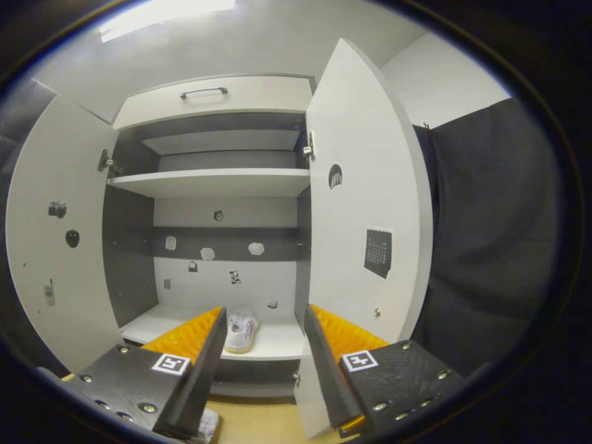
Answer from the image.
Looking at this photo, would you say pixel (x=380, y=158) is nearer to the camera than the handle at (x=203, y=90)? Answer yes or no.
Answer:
yes
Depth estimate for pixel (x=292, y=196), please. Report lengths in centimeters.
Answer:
~63.2 cm
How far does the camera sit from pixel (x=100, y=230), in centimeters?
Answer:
~27.2 cm
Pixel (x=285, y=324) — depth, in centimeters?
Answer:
~53.3 cm
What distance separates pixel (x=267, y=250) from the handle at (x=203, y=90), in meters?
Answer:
~0.552 m
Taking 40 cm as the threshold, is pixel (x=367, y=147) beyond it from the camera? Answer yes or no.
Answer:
no
